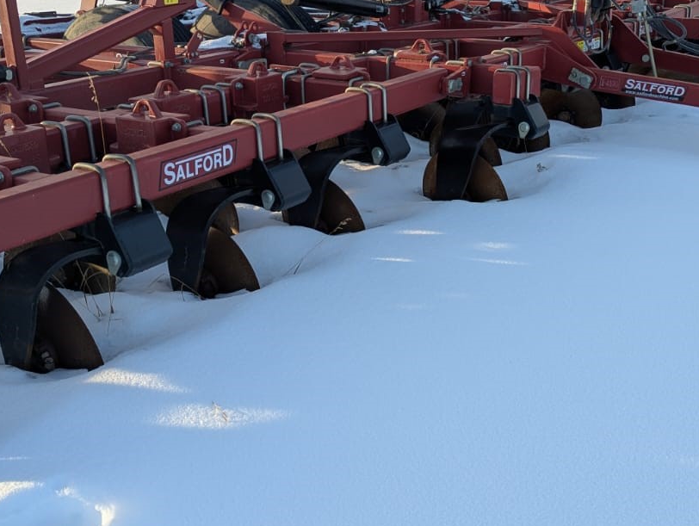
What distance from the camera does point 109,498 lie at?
2188 mm

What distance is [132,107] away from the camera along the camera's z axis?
3407 millimetres

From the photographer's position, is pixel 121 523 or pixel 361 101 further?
pixel 361 101

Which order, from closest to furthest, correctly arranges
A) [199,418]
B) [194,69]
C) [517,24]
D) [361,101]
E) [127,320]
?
[199,418] < [127,320] < [361,101] < [194,69] < [517,24]

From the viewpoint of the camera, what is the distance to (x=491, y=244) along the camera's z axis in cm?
358

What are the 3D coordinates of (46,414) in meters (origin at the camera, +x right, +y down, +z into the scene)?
(-0.83, 0.42, 2.56)

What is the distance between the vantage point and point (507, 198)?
4.35 metres

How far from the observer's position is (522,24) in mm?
5752

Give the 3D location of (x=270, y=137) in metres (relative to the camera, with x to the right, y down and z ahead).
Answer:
(-0.30, -0.49, 3.42)

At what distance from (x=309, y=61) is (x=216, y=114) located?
1.44 m

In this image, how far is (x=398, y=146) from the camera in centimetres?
404

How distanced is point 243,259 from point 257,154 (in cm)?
41

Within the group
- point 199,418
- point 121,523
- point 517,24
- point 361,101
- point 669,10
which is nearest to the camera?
point 121,523

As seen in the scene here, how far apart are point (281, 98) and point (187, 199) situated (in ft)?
2.89

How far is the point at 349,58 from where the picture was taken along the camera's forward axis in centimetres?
450

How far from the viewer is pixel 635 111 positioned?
6583 millimetres

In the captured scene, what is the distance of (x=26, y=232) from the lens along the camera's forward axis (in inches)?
103

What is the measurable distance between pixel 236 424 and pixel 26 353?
0.82m

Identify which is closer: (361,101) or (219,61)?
(361,101)

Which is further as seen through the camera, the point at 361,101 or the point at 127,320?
the point at 361,101

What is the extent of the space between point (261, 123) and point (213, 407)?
4.13ft

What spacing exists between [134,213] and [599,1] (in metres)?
4.39

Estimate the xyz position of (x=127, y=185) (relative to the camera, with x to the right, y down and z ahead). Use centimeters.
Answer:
(-71, -25, 289)
